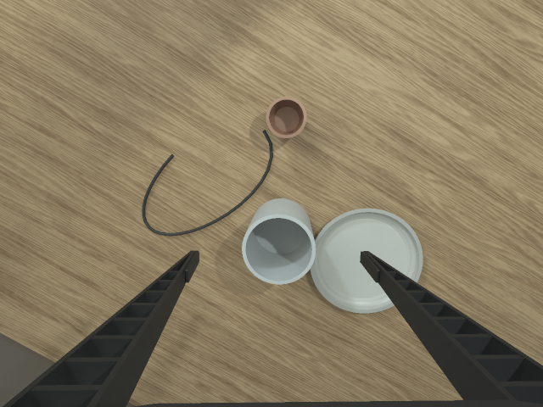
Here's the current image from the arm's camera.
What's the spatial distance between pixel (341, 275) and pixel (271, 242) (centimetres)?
Around 11.3 cm
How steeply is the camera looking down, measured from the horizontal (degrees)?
Around 78 degrees
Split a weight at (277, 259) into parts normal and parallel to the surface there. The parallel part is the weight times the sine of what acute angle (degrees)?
Around 90 degrees
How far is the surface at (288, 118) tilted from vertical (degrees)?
Around 90 degrees
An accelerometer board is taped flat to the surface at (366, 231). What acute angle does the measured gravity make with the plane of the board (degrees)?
Around 90 degrees
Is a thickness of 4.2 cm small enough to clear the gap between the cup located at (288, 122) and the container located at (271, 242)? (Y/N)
Y
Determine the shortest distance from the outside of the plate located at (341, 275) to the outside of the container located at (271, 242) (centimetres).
Around 0.7 cm
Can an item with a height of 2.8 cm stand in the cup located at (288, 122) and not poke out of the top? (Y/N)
Y
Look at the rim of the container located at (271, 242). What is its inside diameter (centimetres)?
Around 7.7 cm
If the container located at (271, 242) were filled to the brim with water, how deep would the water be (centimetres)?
Around 9.0 cm
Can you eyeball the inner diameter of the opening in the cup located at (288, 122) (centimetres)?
Around 4.1 cm
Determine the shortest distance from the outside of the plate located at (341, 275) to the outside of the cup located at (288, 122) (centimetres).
Around 12.6 cm
